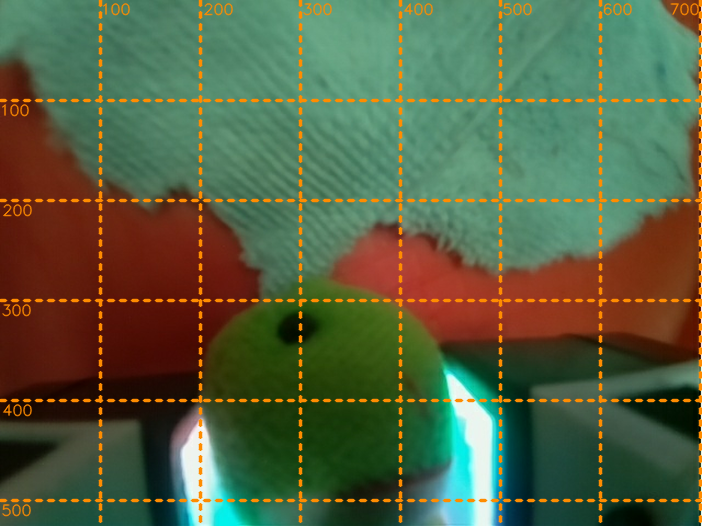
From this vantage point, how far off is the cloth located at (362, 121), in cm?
7.7
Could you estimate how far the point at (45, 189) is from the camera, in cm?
7.1
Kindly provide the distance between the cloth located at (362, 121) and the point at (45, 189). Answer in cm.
6.8
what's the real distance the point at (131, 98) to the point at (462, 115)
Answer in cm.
7.1
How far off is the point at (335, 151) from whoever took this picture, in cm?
7.7
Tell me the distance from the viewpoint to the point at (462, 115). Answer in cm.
8.2
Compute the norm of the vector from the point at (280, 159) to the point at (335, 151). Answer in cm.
1.2
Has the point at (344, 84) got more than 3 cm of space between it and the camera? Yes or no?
Yes.
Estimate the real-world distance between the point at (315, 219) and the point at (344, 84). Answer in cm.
2.9
